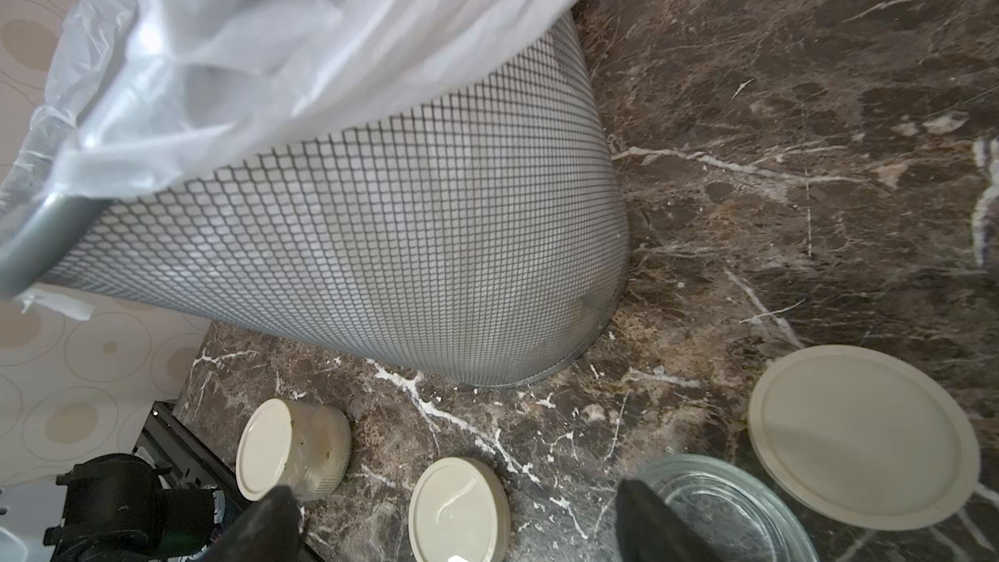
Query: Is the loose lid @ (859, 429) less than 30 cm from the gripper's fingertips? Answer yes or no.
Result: Yes
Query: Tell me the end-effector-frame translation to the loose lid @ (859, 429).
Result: Right: 19.4 cm, down: 5.6 cm and forward: 7.8 cm
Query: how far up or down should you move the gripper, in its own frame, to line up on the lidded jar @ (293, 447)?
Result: Down: 17.6 cm
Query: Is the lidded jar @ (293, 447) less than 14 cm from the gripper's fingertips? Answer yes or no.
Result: No
